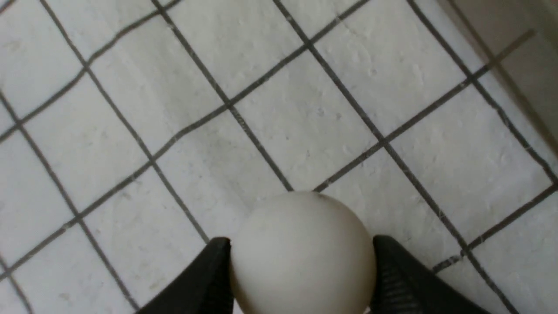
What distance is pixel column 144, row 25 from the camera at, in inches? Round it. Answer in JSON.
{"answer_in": 8}
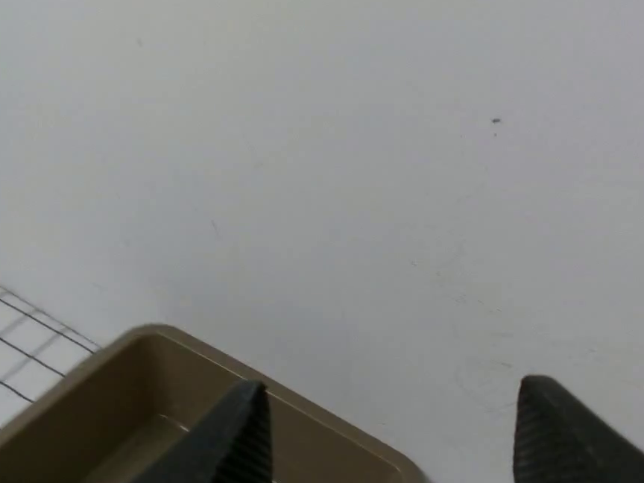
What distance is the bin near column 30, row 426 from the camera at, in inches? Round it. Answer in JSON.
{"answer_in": 22}
